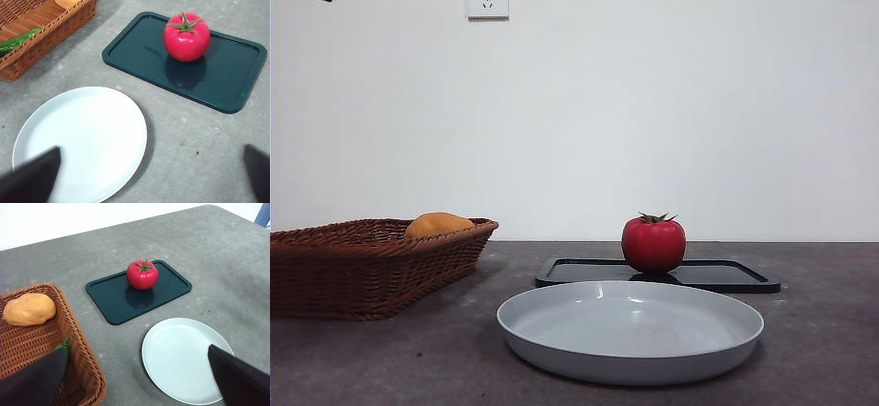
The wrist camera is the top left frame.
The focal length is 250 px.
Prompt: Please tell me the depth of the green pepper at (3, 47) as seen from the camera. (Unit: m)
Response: Roughly 0.465m

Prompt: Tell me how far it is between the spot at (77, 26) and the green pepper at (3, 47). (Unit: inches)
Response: Roughly 5.5in

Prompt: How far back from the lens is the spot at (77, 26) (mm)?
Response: Roughly 518mm

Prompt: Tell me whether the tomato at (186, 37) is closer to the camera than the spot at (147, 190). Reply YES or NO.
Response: NO

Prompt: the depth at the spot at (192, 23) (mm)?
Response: Roughly 394mm

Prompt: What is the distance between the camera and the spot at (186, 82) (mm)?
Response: Roughly 409mm

